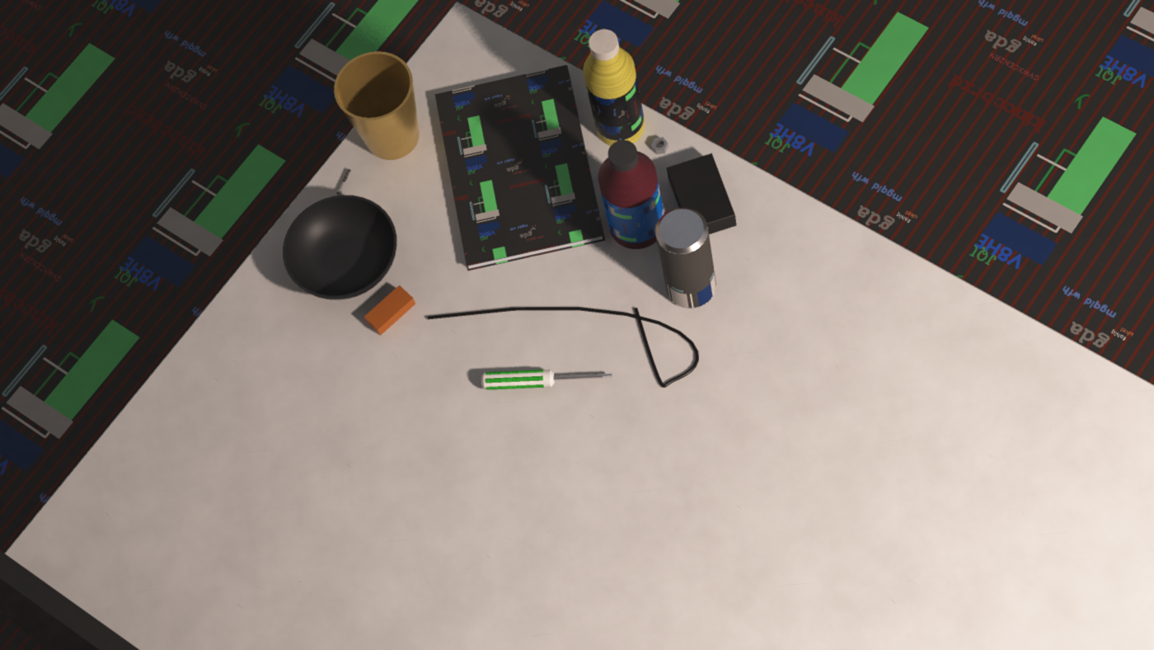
sensor-to-can at 686,257 distance - 7.6 ft
d(the box at 702,191, the cup at 377,97) - 1.3 ft
the nut at 659,149 / the can at 686,257 distance - 0.7 ft
lens-to-box at 702,191 distance - 8.1 ft
deeper of the surface at 563,216 and the surface at 405,50 - The surface at 405,50
